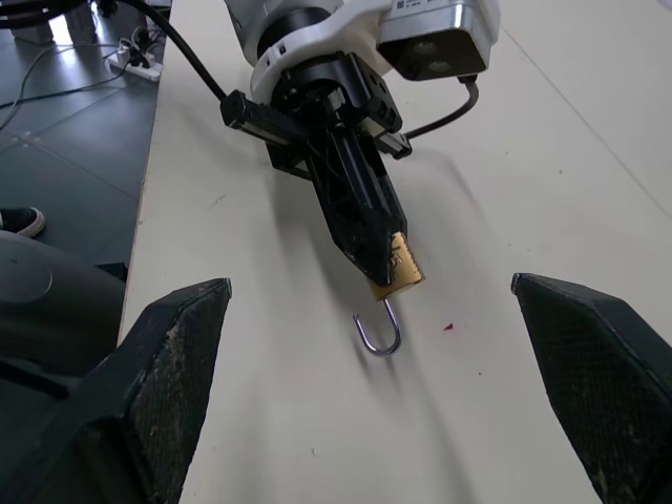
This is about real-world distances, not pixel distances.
Report the point-to-point distance between point column 635, row 344 and point column 495, row 229.
About 21.9 cm, straight-line.
What's the spatial distance between point column 303, row 265 and point column 454, row 397?
10.3 cm or so.
Would you say point column 473, row 179 sits under 20 cm away from the camera? Write 1 for yes and 0 for no.
0
